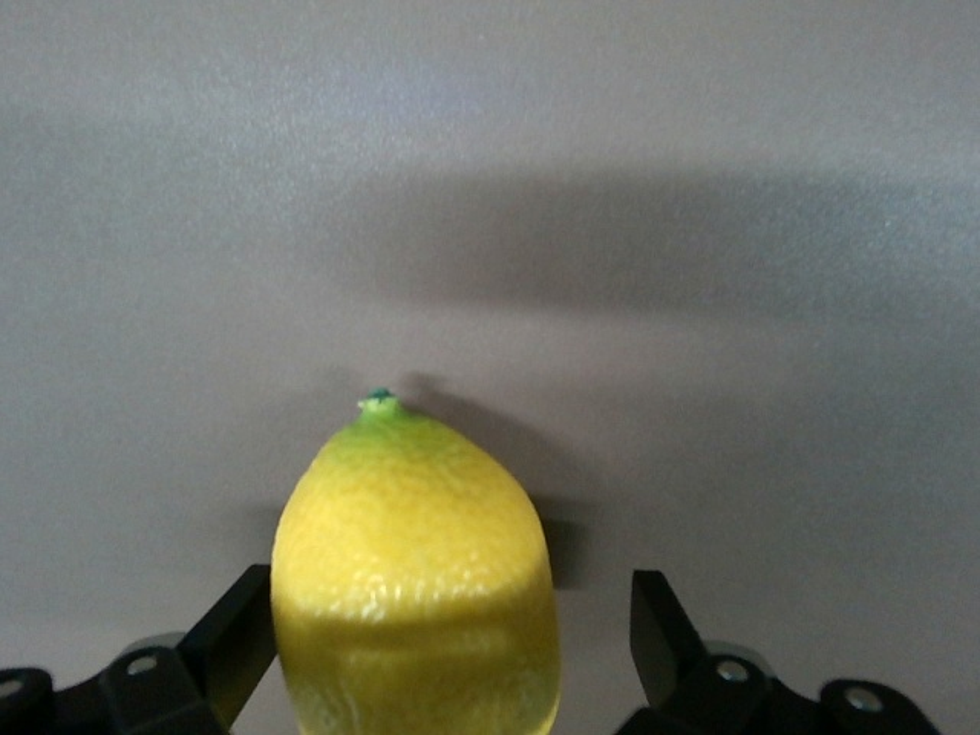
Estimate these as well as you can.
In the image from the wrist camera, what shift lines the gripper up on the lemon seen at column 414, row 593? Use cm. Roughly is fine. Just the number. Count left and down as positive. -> (+0, -3)
